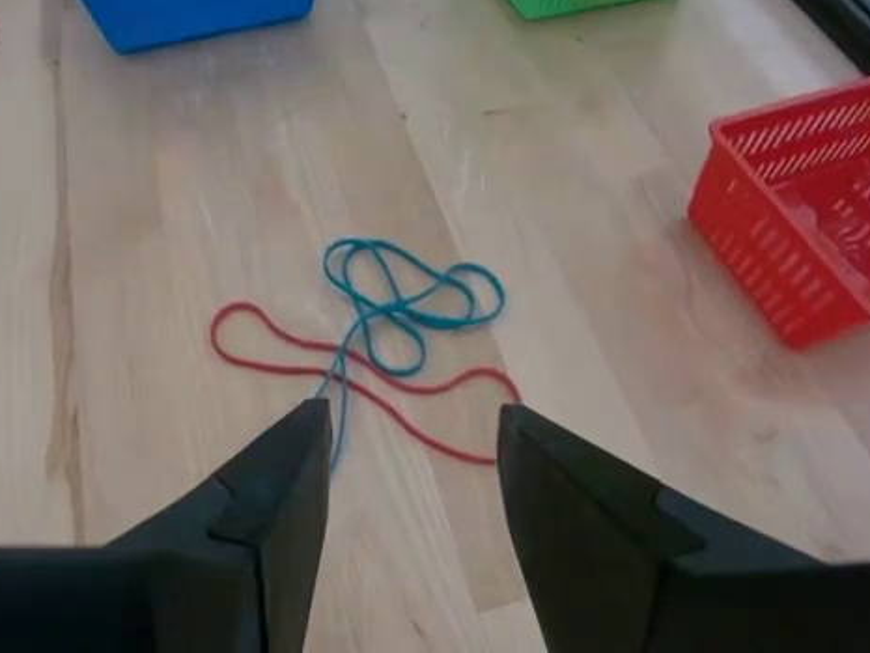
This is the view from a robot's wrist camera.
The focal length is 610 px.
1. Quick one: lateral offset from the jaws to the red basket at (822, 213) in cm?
23.7 right
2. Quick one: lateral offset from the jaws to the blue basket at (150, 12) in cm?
13.3 left
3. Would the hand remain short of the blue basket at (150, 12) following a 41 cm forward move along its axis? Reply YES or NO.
NO.
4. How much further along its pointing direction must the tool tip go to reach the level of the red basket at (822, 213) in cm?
22.8
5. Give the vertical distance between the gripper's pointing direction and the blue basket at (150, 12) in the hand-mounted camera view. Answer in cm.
10.0 up
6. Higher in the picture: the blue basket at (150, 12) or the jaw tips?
The blue basket at (150, 12).
